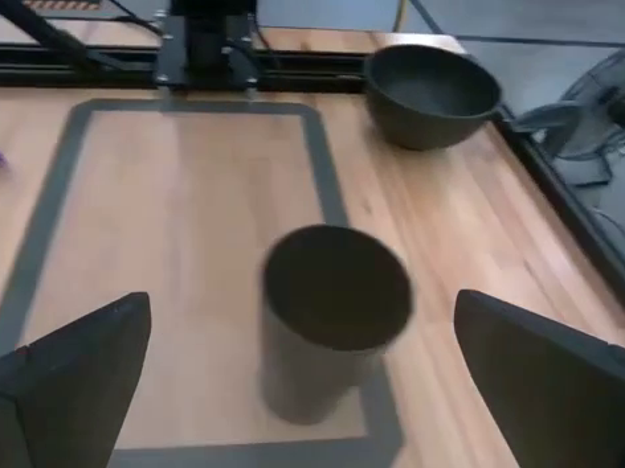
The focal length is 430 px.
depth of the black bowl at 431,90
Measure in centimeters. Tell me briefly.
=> From where the picture was taken, the black bowl at 431,90 is about 54.1 centimeters away.
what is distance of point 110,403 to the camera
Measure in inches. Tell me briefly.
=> The range from the camera to point 110,403 is 3.2 inches.
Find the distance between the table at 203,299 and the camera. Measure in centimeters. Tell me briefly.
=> The camera sees the table at 203,299 at a depth of 34.0 centimeters.
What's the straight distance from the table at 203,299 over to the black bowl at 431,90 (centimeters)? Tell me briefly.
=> The distance from the table at 203,299 to the black bowl at 431,90 is 38.1 centimeters.
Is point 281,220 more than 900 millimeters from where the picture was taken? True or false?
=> False
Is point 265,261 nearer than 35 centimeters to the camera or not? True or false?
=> True
